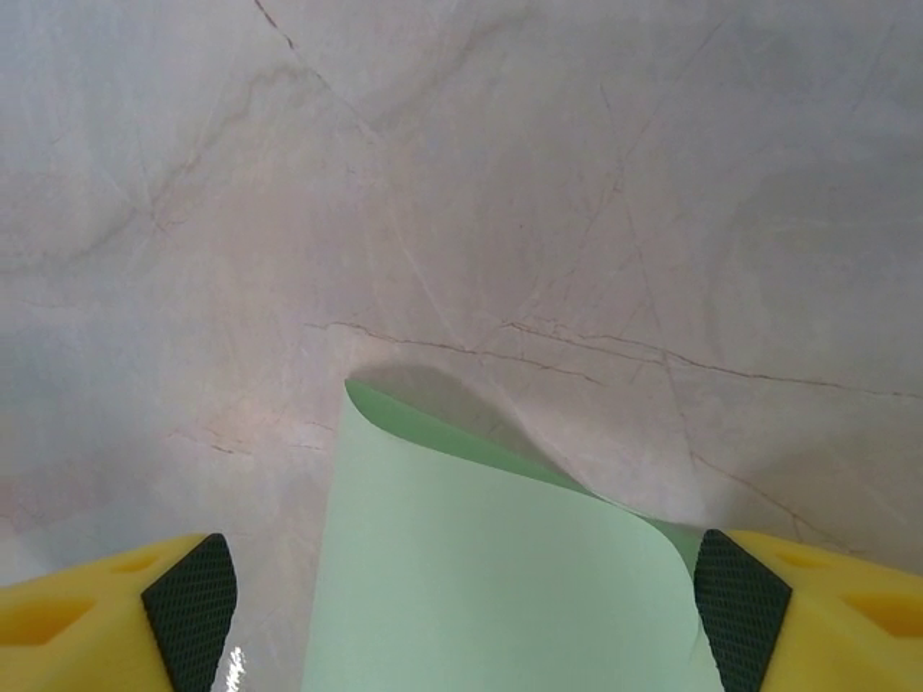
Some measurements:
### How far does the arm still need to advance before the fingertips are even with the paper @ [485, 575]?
0.8 inches

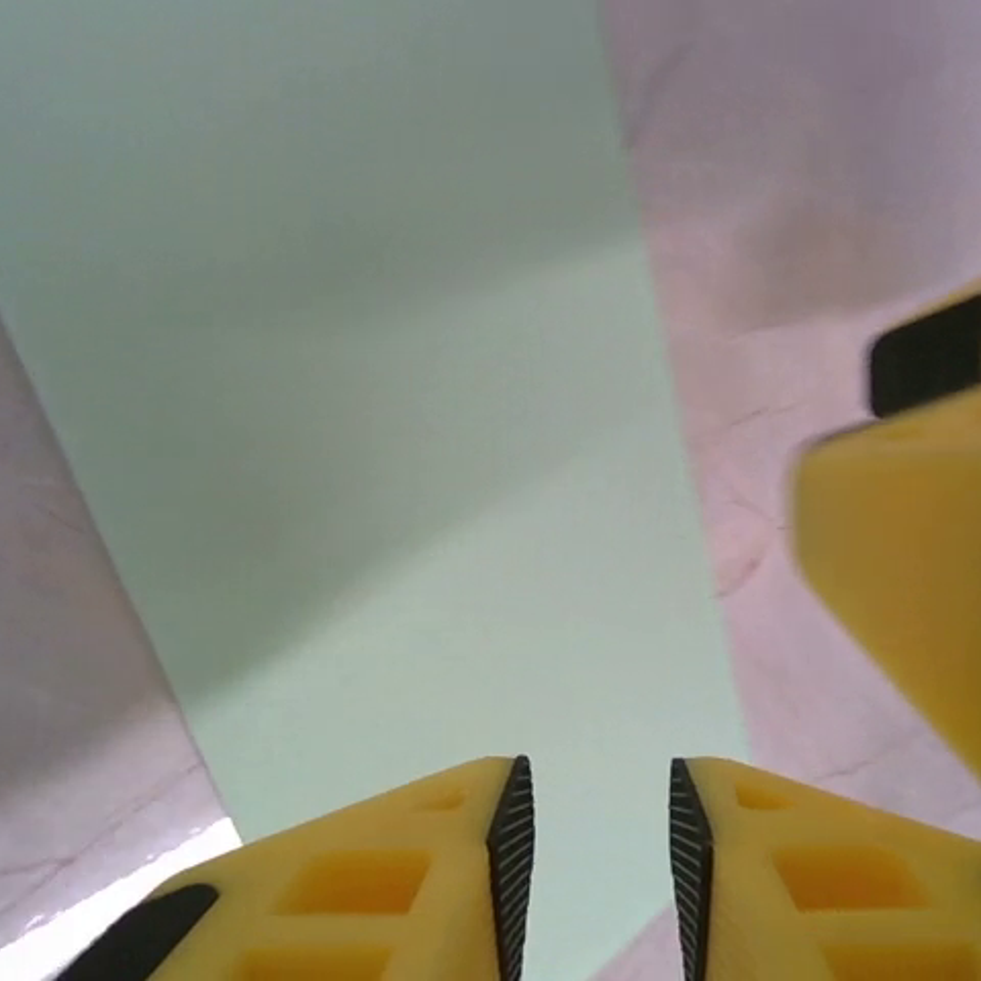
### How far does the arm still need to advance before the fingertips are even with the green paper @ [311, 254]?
1.7 inches

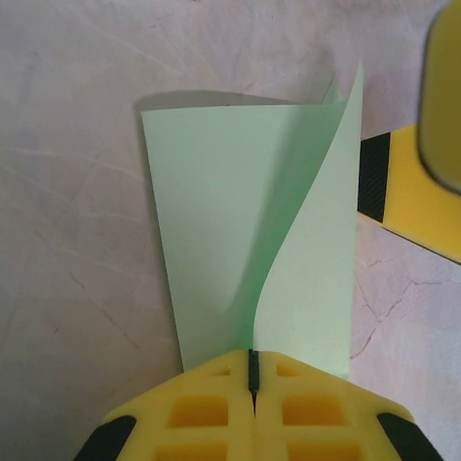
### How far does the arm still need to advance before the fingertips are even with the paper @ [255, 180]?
0.9 inches

